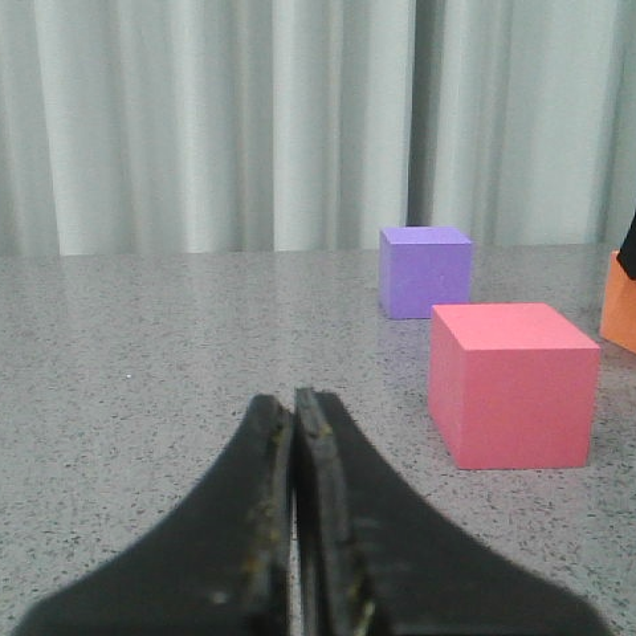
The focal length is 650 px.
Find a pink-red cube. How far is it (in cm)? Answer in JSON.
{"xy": [512, 370], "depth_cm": 28.7}
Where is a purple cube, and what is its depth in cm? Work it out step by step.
Location: (424, 261)
Edge pixels: (379, 272), (471, 272)
Apparent size = 471 - 379 = 92 px
Actual size ~ 6.9 cm
Distance = focal length * actual size / apparent size = 650 * 6.9 / 92 = 48.8 cm
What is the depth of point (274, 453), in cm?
9.5
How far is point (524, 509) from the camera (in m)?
0.274
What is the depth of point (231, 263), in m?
0.665
